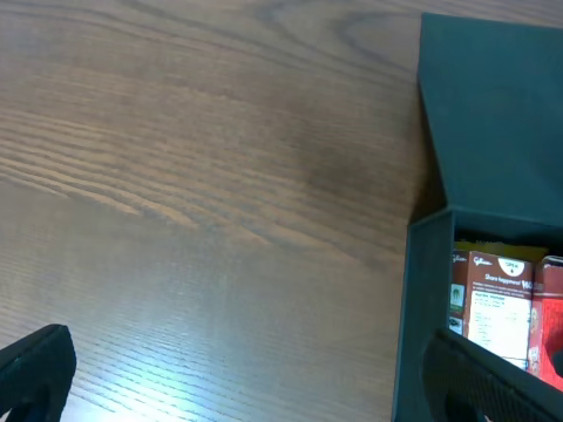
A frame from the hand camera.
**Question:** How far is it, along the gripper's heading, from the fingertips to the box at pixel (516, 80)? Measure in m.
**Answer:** approx. 0.34 meters

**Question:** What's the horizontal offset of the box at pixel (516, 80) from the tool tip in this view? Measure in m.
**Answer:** 0.28 meters right

